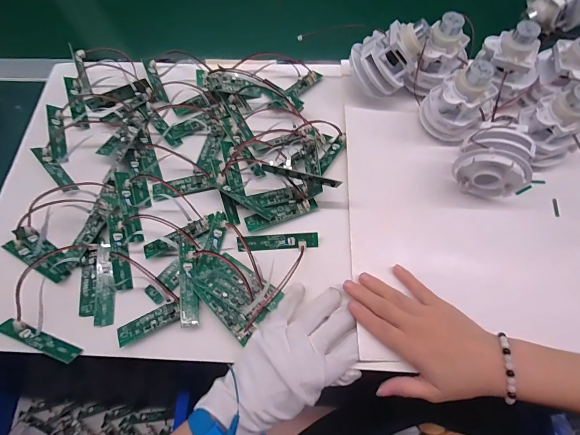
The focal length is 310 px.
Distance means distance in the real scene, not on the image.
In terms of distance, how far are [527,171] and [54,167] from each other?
0.525m

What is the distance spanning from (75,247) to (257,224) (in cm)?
19.8

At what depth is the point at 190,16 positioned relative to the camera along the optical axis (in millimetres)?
1046

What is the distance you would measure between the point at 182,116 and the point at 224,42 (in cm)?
85.6

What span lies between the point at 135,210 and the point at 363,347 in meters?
0.288

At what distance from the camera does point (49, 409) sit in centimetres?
60.9

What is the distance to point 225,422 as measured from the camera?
25.1cm

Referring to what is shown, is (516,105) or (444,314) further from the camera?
(516,105)

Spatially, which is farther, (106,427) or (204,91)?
(106,427)

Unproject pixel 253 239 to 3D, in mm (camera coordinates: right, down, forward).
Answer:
(-40, 24, 339)

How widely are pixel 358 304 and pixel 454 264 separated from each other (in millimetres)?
152

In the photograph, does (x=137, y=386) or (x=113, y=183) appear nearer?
(x=113, y=183)

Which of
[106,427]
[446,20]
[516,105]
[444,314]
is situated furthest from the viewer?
[106,427]

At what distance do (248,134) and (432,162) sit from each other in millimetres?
225

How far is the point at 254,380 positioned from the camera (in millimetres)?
271

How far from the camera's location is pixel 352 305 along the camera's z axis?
303mm

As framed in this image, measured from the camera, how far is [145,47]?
1046mm

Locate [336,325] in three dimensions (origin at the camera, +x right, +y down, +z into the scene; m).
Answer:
(0.045, 0.104, 0.295)

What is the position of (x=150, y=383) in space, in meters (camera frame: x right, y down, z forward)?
(-0.278, 0.332, 0.618)

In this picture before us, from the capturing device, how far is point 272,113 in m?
0.396

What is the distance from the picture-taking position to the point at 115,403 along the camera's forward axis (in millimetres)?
616

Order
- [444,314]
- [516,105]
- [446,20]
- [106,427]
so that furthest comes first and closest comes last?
1. [106,427]
2. [516,105]
3. [446,20]
4. [444,314]

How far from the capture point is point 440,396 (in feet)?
0.885
